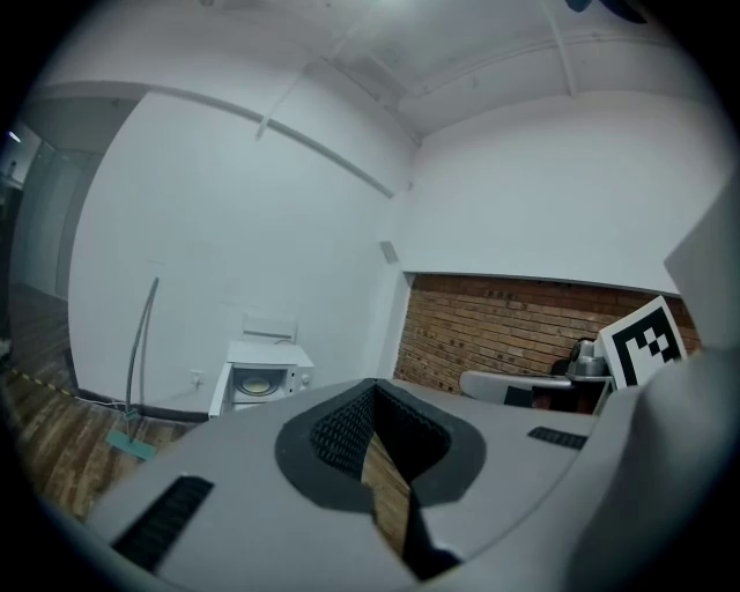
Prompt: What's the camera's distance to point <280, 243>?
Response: About 100.7 centimetres.

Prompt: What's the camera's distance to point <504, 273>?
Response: About 92.9 centimetres.

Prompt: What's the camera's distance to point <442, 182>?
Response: About 135.4 centimetres.

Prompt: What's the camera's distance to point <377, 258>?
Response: About 152.1 centimetres.

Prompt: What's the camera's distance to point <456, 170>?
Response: About 126.4 centimetres.

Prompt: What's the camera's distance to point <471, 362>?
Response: About 108.6 centimetres.

